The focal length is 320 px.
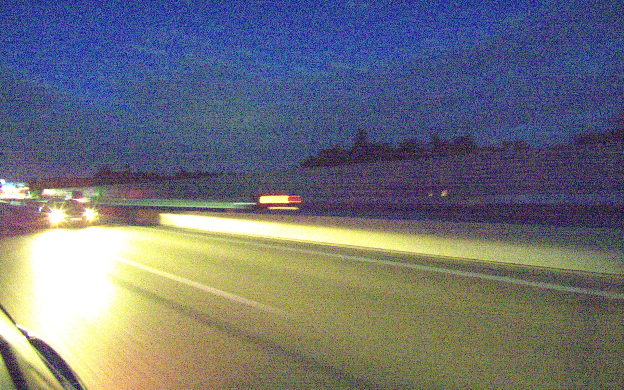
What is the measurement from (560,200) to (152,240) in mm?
24162

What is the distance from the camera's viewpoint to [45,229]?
1712 centimetres

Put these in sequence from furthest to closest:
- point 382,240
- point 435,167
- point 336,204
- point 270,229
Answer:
1. point 336,204
2. point 435,167
3. point 270,229
4. point 382,240

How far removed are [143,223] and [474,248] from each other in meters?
17.7

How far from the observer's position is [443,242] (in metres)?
7.49

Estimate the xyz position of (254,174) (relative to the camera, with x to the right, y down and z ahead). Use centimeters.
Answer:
(-694, -246, 4271)

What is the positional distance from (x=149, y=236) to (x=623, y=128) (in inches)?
1434

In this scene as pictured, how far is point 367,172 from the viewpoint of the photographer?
31.1 m

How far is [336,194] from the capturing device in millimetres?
33782

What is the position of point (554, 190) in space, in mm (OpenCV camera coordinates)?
(16449, -233, 21557)

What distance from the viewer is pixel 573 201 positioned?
68.2ft

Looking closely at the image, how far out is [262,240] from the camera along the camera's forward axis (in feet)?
37.3

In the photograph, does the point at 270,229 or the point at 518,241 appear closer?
the point at 518,241

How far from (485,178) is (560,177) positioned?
176 inches

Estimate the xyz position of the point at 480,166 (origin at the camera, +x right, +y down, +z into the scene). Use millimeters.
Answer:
(13105, -1977, 24524)

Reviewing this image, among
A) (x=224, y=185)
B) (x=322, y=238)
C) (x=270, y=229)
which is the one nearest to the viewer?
(x=322, y=238)

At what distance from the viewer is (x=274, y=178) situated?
4022 cm

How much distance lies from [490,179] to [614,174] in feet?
21.9

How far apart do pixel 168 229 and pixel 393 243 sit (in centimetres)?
1166

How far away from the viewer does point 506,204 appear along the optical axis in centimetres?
2217

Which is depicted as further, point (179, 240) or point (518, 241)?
point (179, 240)

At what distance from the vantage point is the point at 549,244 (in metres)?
6.22

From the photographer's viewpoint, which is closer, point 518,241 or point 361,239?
point 518,241
